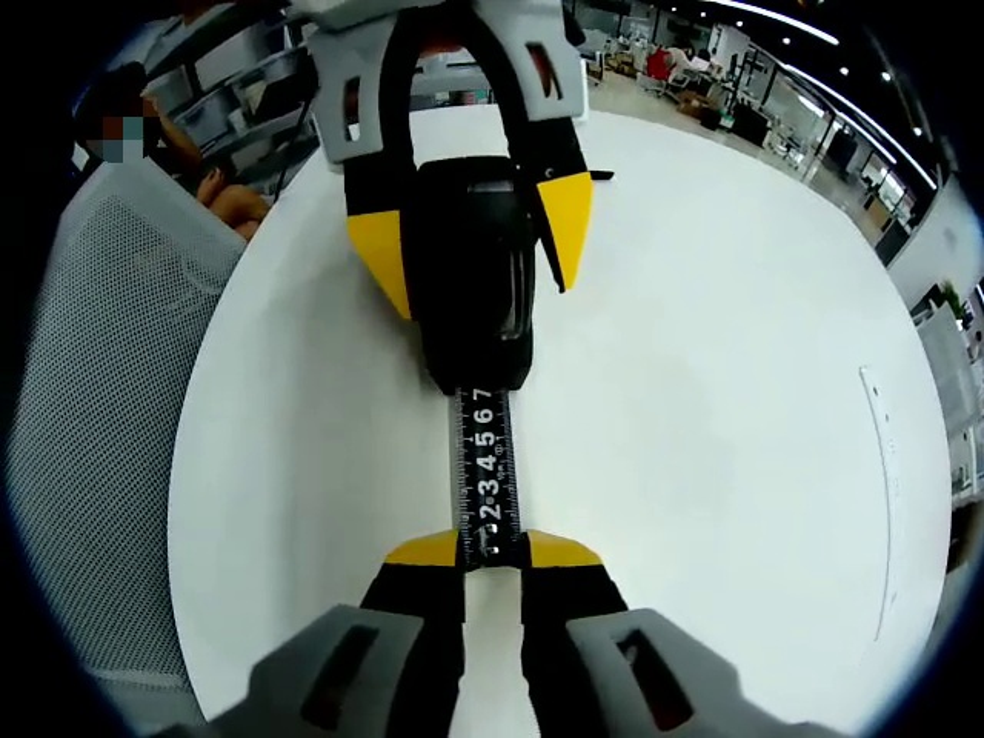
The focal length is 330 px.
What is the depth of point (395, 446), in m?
0.140
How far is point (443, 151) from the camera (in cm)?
26.3
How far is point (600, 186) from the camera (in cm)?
23.3
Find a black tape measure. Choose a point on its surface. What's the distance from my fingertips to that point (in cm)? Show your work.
Where the fingertips would meet: pixel (506, 529), depth ≈ 12.5 cm
Black tape measure: pixel (489, 531), depth ≈ 11.5 cm
Forward = object depth − fingertip depth = 11.5 − 12.5 = -1.0 cm
Right of the fingertips ≈ -0.7 cm
Down from the fingertips ≈ -0.4 cm
Straight-line distance = √(forward² + right² + down²) = √((-1.0)² + (-0.7)² + (-0.4)²) = 1.3 cm
